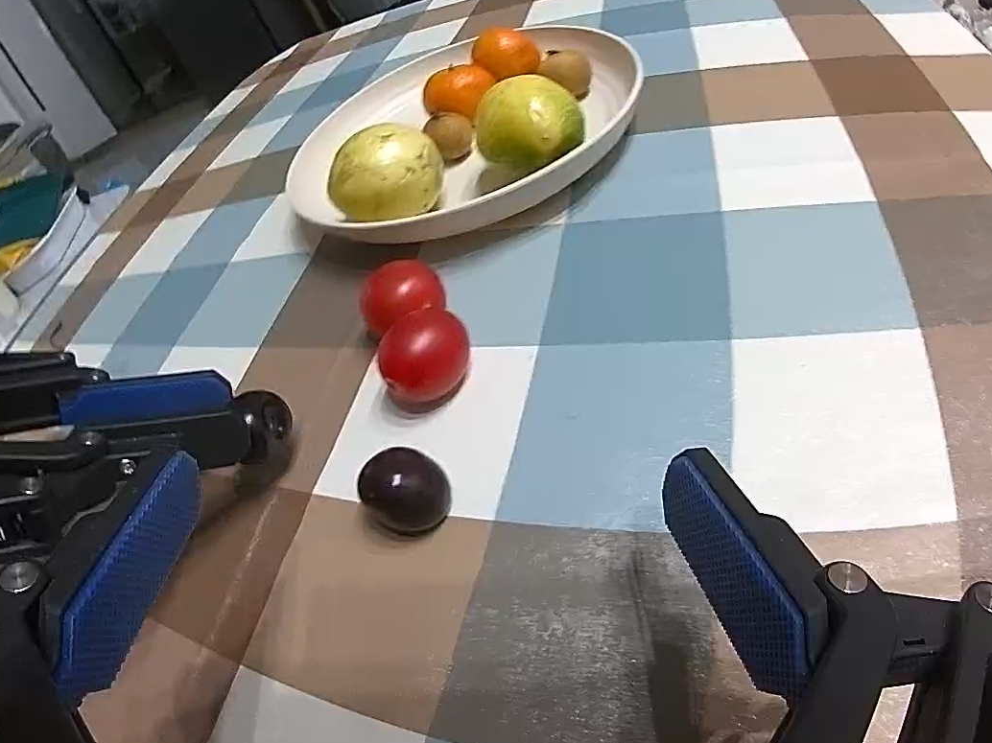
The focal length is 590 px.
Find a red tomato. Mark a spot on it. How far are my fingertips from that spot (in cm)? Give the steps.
Where the fingertips would meet: pixel (435, 457), depth ~ 12.9 cm
Red tomato: pixel (421, 355), depth ~ 18.5 cm
Forward = object depth - fingertip depth = 18.5 - 12.9 = 5.6 cm
Right of the fingertips ~ -0.4 cm
Down from the fingertips ~ -1.8 cm
Total distance = sqrt(forward**2 + right**2 + down**2) = sqrt(5.6**2 + (-0.4)**2 + (-1.8)**2) = 5.9 cm
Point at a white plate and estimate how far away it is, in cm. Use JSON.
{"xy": [459, 212], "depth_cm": 22.8}
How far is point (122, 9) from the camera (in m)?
2.323
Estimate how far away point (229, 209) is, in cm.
38.8
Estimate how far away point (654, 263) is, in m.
0.205
